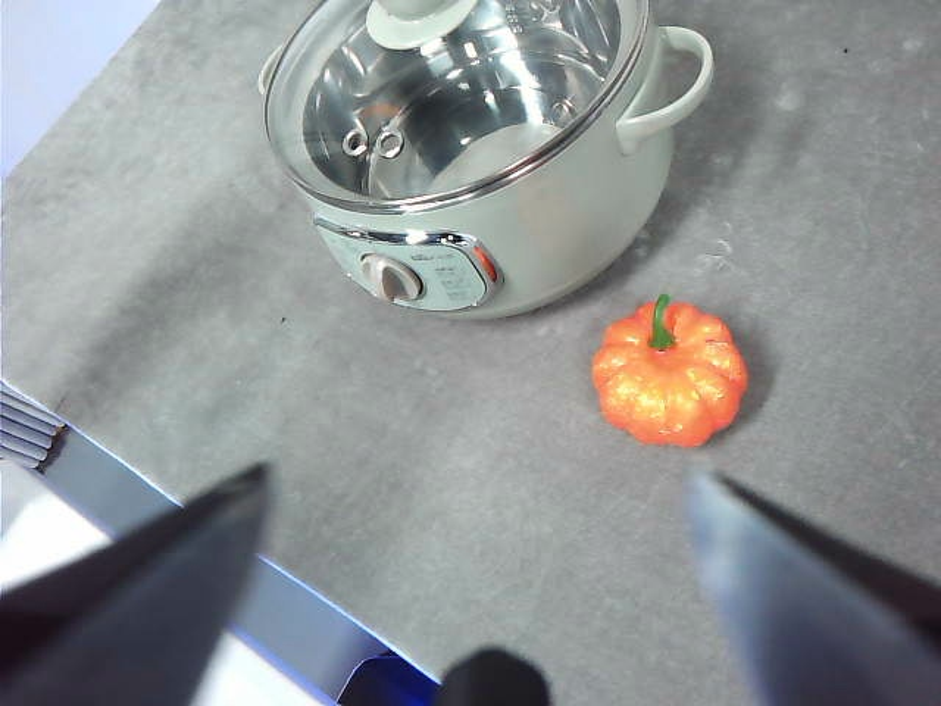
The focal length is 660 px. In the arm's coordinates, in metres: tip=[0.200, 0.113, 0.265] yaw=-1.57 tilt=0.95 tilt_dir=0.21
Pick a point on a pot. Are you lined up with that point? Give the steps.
Pot: at (528, 219)
Where the gripper would land if lowered straight down: (613, 654)
Offset right in the picture ≈ -0.015 m
Offset up in the picture ≈ 0.202 m
Picture right, in the arm's axes = (cos(yaw), sin(yaw)) = (cos(-1.57), sin(-1.57)) = (0.001, -1.000)
Picture up, in the arm's axes = (-sin(yaw), cos(yaw)) = (1.000, 0.001)
Move = offset right · picture right + offset up · picture up = -0.015 · (0.001, -1.000) + 0.202 · (1.000, 0.001) = (0.202, 0.015) m
Goal = tip + move = (0.200, 0.113) + (0.202, 0.015) = (0.402, 0.128) m
Distance to move = √(0.202² + 0.015²) = 0.203 m
Lined up (within 0.02 m)? 0.203 ≥ 0.02, so no
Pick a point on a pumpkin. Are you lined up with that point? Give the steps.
Pumpkin: at (671, 374)
Where the gripper would land if lowered straight down: (613, 654)
Offset right in the picture ≈ 0.049 m
Offset up in the picture ≈ 0.128 m
Picture right, in the arm's axes = (cos(yaw), sin(yaw)) = (cos(-1.57), sin(-1.57)) = (0.001, -1.000)
Picture up, in the arm's axes = (-sin(yaw), cos(yaw)) = (1.000, 0.001)
Move = offset right · picture right + offset up · picture up = 0.049 · (0.001, -1.000) + 0.128 · (1.000, 0.001) = (0.128, -0.049) m
Goal = tip + move = (0.200, 0.113) + (0.128, -0.049) = (0.328, 0.064) m
Distance to move = √(0.128² + (-0.049)²) = 0.137 m
Lined up (within 0.02 m)? 0.137 ≥ 0.02, so no
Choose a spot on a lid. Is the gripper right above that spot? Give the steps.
Lid: at (455, 87)
Where the gripper would land if lowered straight down: (613, 654)
Offset right in the picture ≈ -0.076 m
Offset up in the picture ≈ 0.391 m
Picture right, in the arm's axes = (cos(yaw), sin(yaw)) = (cos(-1.57), sin(-1.57)) = (0.001, -1.000)
Picture up, in the arm's axes = (-sin(yaw), cos(yaw)) = (1.000, 0.001)
Move = offset right · picture right + offset up · picture up = -0.076 · (0.001, -1.000) + 0.391 · (1.000, 0.001) = (0.391, 0.076) m
Goal = tip + move = (0.200, 0.113) + (0.391, 0.076) = (0.591, 0.189) m
Distance to move = √(0.391² + 0.076²) = 0.398 m
Lined up (within 0.02 m)? 0.398 ≥ 0.02, so no
